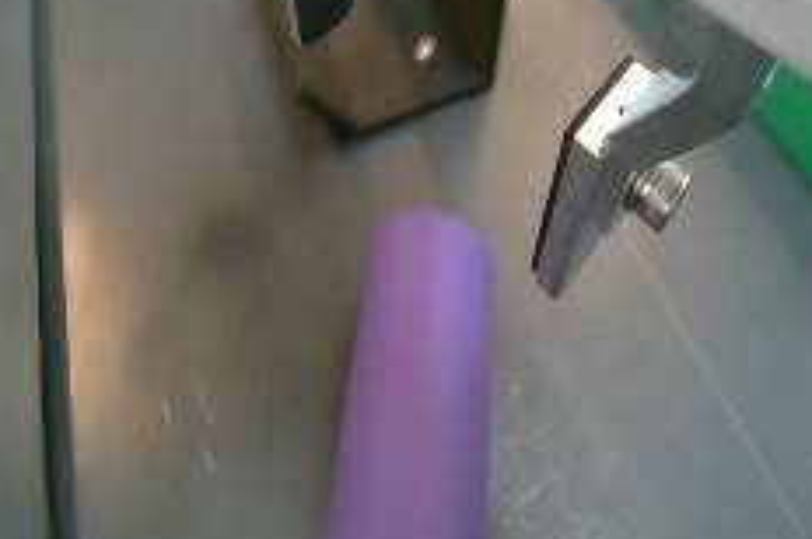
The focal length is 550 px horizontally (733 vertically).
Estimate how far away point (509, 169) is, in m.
0.27
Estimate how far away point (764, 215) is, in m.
0.26
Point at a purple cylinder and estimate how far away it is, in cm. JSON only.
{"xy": [407, 526], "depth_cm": 15.0}
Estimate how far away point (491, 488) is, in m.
0.20
